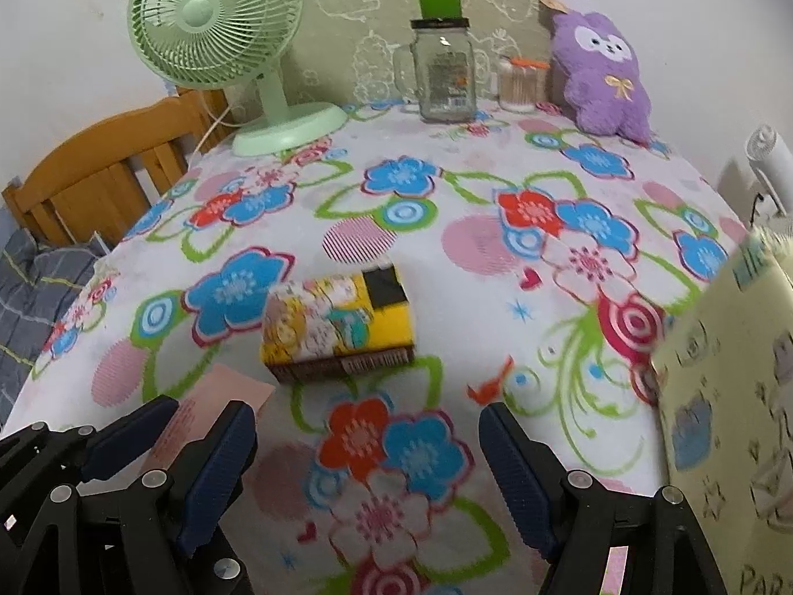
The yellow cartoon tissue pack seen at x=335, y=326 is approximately 0.073 m in width.
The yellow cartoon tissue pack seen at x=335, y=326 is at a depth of 0.168 m.
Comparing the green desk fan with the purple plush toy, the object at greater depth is the purple plush toy.
